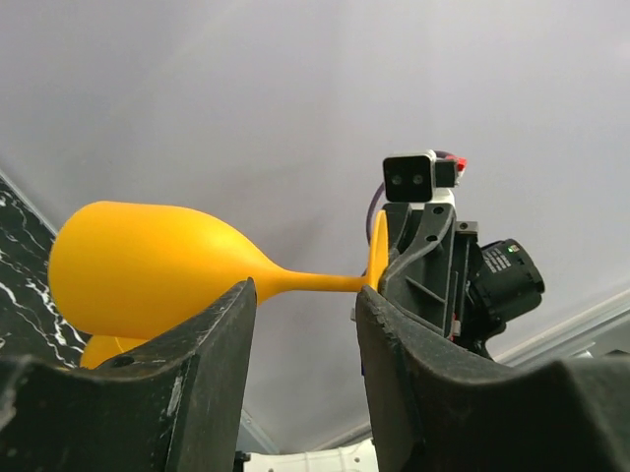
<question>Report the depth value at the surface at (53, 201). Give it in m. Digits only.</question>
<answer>0.71</answer>
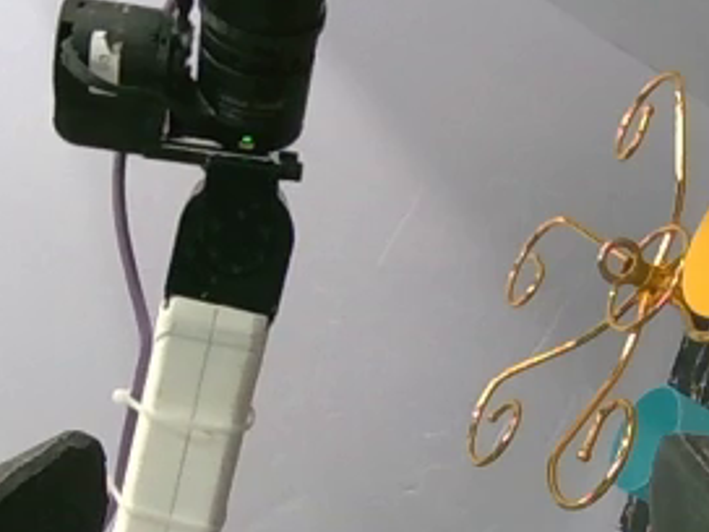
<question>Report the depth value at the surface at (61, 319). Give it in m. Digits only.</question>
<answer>0.92</answer>
